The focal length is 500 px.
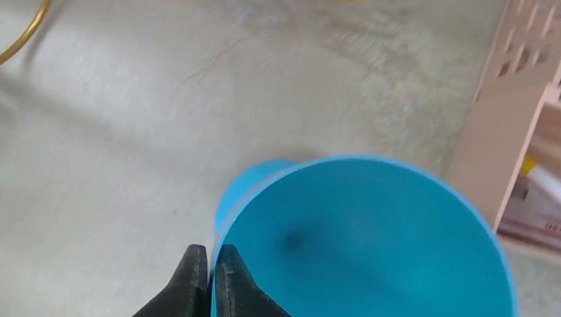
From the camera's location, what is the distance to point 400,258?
0.154 meters

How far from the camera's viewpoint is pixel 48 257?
317mm

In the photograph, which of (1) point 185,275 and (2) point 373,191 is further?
(2) point 373,191

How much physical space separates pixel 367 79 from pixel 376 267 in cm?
17.3

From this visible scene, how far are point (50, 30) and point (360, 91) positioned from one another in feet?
0.653

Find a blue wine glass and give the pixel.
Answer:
(378, 252)

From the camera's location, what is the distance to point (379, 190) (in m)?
0.143

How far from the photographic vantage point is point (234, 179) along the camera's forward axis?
0.312 m

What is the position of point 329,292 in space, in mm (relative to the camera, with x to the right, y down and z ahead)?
(16, 45, 167)

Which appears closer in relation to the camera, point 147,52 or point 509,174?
point 509,174

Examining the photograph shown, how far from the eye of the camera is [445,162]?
314 millimetres

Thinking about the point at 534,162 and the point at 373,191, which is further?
the point at 534,162

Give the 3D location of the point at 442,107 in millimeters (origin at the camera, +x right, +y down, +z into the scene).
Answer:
(94, -29, 313)

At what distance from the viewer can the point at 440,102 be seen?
313mm

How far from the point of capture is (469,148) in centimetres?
28.9

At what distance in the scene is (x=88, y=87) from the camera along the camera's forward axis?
1.031 feet

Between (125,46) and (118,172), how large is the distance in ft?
0.262

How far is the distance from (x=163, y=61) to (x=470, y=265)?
23.4cm
